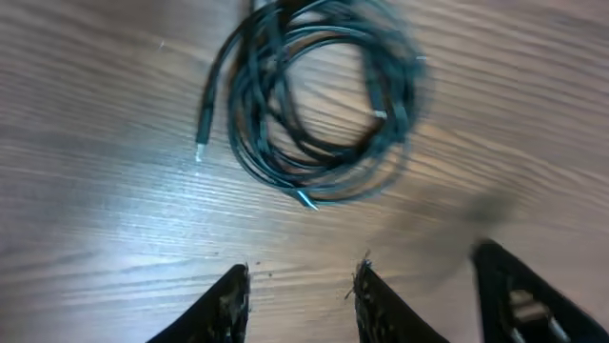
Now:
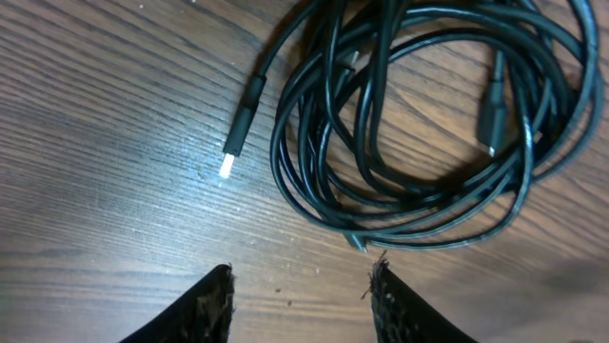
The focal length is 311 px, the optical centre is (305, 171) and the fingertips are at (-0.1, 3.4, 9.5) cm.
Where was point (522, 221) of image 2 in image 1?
[425, 167]
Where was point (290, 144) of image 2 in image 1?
[242, 134]
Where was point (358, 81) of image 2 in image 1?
[277, 80]
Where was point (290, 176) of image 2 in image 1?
[249, 158]
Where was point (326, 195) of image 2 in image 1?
[277, 167]
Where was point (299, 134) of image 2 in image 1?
[246, 124]
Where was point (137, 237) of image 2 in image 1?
[137, 232]
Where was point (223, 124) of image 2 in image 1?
[192, 126]
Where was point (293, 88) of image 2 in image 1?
[234, 92]
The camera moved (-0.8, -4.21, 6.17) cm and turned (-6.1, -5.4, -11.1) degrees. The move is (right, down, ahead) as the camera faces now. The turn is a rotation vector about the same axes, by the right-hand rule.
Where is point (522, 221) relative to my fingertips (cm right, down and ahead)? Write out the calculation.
In image 1: (425, 167)
Lens distortion: small
Corrected for the turn = (425, 167) rotated by (6.1, 5.4, 11.1) degrees = (462, 160)
Shift in y = 160 - 221 = -61 px
Pixels from centre = 160 - 171 = -11 px
Depth = (focal length * move down - pixels from centre * move ahead) / shift = (311 * (-4.21) - (-11) * 6.17) / (-61) = (-1309.31 - (-67.87)) / (-61) = -1241.44 / (-61) = 20.4 cm
Right of the camera: about 14.5 cm
Down from the camera: about 3.3 cm
Offset = (right, down, depth) - fingertips = (14.5, 3.3, 20.4) - (-0.1, 3.4, 9.5) = (14.6, -0.1, 10.9) cm
Would the fingertips close on that exact spot? no
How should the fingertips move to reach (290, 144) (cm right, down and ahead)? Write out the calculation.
In image 1: (242, 134)
Lens distortion: small
Corrected for the turn = (242, 134) rotated by (6.1, 5.4, 11.1) degrees = (282, 92)
Shift in y = 92 - 144 = -52 px
Pixels from centre = 92 - 171 = -79 px
Depth = (focal length * move down - pixels from centre * move ahead) / shift = (311 * (-4.21) - (-79) * 6.17) / (-52) = (-1309.31 - (-487.43)) / (-52) = -821.88 / (-52) = 15.8 cm
Right of the camera = (x - centre x) * depth / focal length = (290 - 305) * 15.8 / 311 = -0.8 cm
Down from the camera = (y - centre y) * depth / focal length = (144 - 171) * 15.8 / 311 = -1.4 cm
Offset = (right, down, depth) - fingertips = (-0.8, -1.4, 15.8) - (-0.1, 3.4, 9.5) = (-0.7, -4.8, 6.3) cm
Would the fingertips close on that exact spot? no
